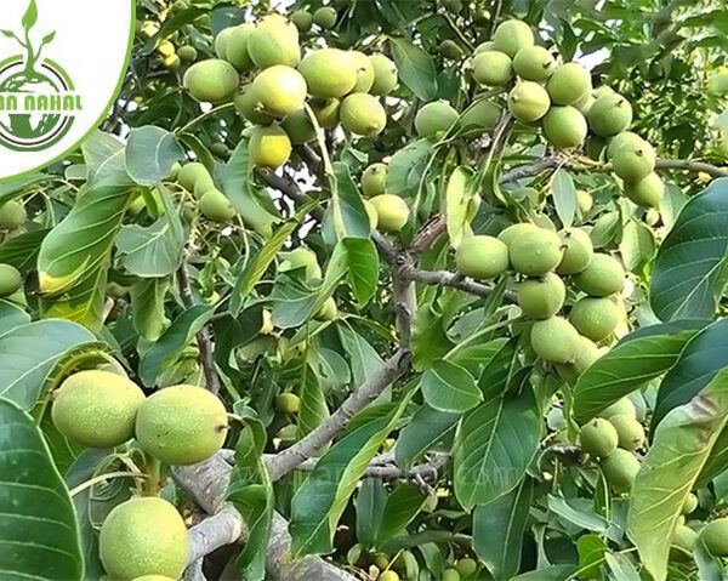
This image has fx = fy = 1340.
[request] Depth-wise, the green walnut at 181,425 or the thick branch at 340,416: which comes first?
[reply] The green walnut
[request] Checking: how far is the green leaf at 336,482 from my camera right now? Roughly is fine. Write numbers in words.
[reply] Thirty-four inches
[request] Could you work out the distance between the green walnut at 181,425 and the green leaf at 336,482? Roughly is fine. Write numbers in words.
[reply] Seven inches
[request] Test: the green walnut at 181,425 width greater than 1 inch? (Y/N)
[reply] Y
